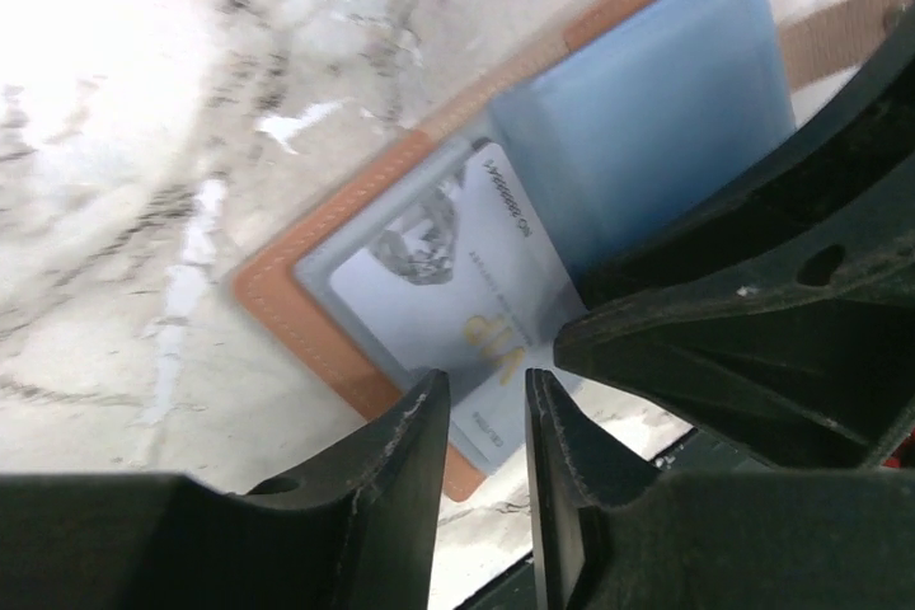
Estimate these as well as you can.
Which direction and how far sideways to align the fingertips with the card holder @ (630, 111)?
Right by 0.039 metres.
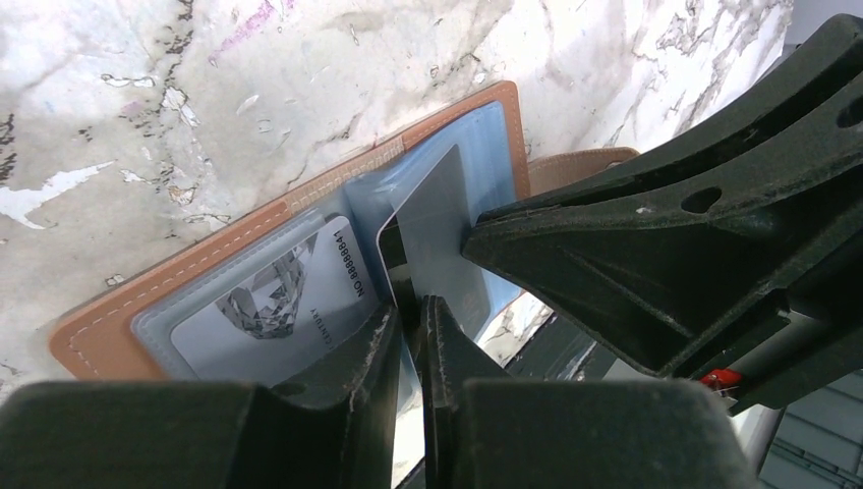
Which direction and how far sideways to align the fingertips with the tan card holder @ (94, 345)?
Left by 0.068 metres.
